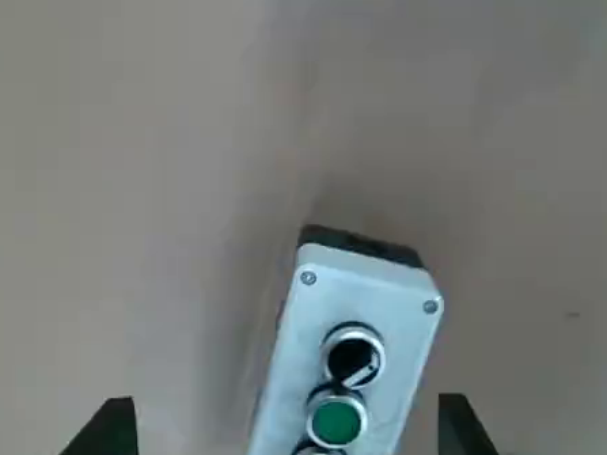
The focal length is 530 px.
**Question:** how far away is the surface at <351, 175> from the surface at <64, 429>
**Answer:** 24.4 centimetres

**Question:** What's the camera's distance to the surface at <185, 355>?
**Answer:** 32.3 centimetres

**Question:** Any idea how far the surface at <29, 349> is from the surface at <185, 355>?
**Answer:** 9.5 centimetres

